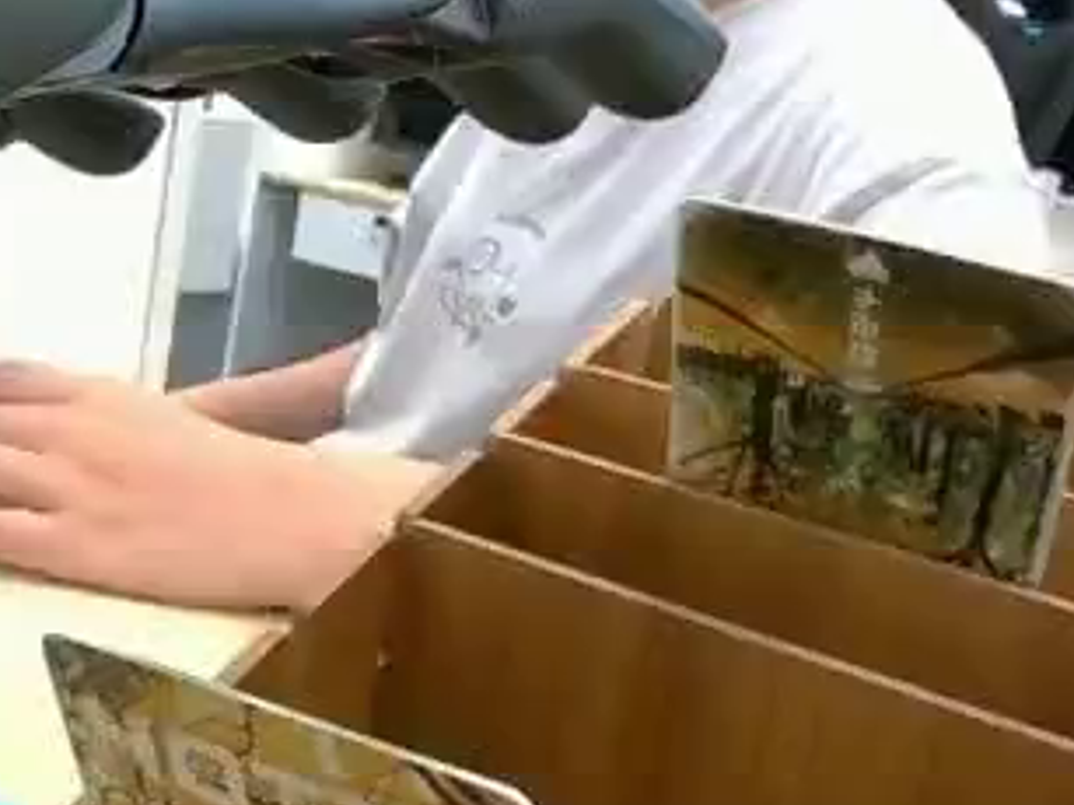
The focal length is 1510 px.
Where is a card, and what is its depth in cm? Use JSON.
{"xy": [883, 365], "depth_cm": 18.9}
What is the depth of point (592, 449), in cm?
23.9
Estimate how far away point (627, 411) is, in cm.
23.8
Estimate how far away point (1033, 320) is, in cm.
17.4
